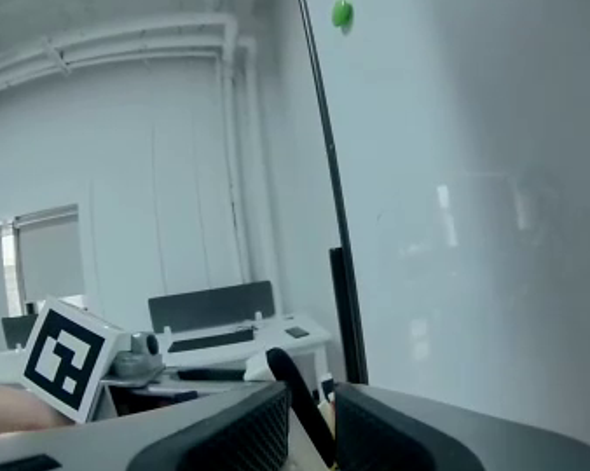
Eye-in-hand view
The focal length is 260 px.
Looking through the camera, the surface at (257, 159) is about 6.3 feet away.
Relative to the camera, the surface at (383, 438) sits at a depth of 0.2 feet.
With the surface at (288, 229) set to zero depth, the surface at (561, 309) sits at -6.1 feet.
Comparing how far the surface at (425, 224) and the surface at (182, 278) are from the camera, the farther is the surface at (182, 278).
